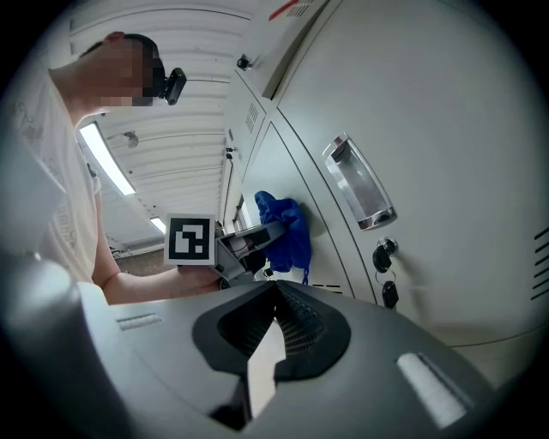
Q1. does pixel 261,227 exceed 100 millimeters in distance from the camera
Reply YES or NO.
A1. YES

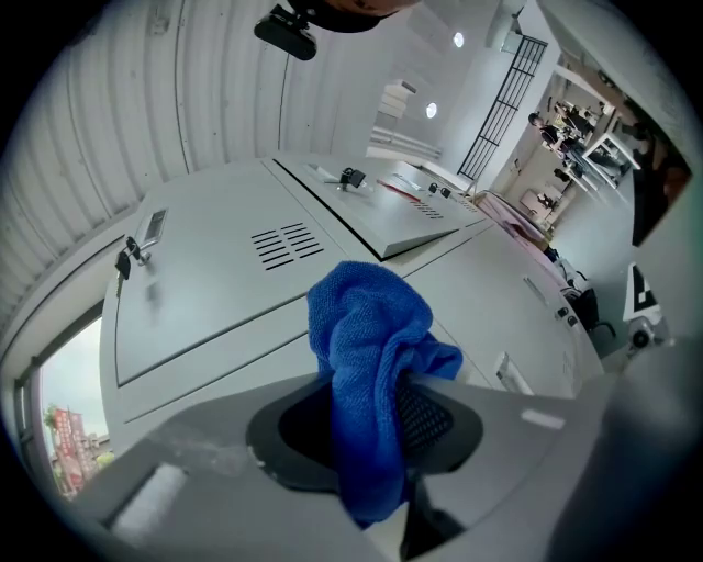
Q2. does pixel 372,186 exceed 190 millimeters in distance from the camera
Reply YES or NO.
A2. YES

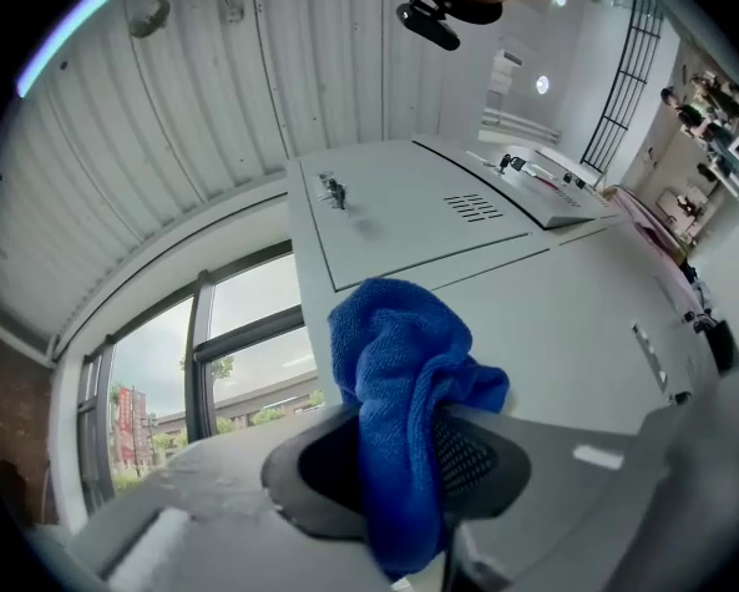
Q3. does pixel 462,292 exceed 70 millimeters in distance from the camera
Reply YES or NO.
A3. YES

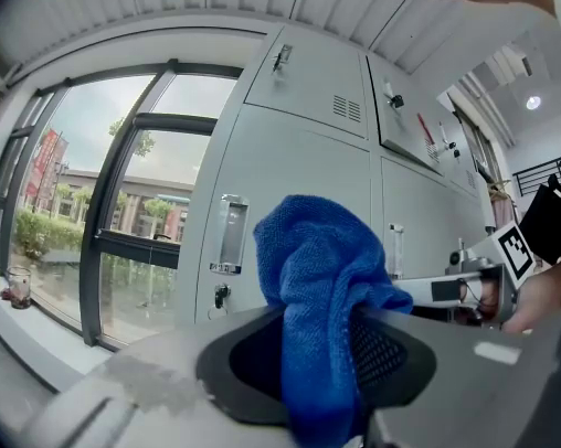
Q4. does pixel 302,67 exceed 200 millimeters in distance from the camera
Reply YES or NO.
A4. YES

